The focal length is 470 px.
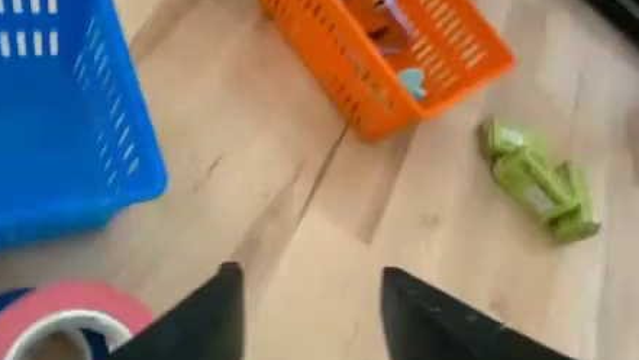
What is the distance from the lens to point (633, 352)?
0.411 m

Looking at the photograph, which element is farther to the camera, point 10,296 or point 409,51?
point 409,51

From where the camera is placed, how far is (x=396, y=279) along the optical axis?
0.328 ft

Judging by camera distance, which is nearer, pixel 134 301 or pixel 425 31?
pixel 134 301

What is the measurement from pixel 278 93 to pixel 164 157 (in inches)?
4.24

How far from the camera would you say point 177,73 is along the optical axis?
31.3 cm

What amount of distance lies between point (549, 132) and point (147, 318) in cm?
45.7

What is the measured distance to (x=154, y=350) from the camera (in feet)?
0.208

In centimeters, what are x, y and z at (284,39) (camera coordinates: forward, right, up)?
(37.8, -2.9, 11.1)

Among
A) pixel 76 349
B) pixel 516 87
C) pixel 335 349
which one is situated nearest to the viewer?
pixel 76 349

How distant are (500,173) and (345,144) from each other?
15.0 cm

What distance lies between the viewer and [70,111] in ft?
0.837

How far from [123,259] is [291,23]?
21.5 cm

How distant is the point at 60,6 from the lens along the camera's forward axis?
0.232 m

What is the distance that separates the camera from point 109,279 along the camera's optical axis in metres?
0.229

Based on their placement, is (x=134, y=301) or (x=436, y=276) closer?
(x=134, y=301)

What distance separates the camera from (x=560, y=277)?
0.410 meters

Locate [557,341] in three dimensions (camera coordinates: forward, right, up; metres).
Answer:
(0.372, 0.182, -0.125)

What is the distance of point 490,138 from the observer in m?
0.428

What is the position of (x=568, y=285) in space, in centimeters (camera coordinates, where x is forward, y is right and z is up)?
(41.1, 20.8, -8.9)

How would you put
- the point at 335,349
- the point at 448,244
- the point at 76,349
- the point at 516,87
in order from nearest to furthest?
the point at 76,349
the point at 335,349
the point at 448,244
the point at 516,87

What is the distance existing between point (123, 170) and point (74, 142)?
48 millimetres

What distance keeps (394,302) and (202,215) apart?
0.639 ft
